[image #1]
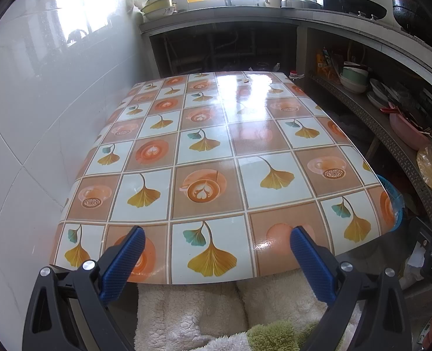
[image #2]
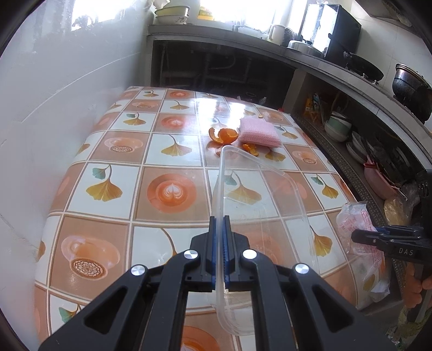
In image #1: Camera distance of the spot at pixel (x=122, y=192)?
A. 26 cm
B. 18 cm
A.

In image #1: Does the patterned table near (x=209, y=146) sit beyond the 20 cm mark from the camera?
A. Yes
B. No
A.

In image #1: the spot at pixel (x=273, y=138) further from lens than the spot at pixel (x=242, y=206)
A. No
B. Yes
B.

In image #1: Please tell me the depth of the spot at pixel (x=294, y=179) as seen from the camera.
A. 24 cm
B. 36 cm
A.

